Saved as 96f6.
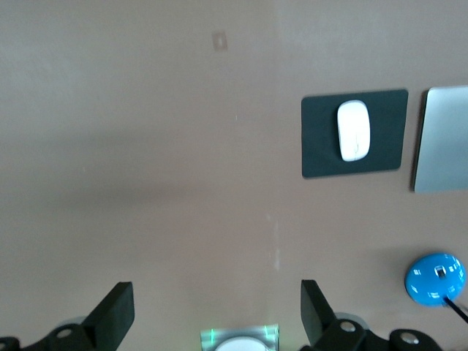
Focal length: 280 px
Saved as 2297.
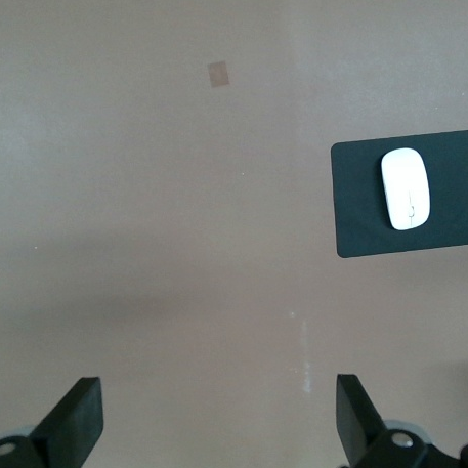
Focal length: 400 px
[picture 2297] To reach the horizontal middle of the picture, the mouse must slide left.
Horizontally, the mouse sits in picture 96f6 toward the right.
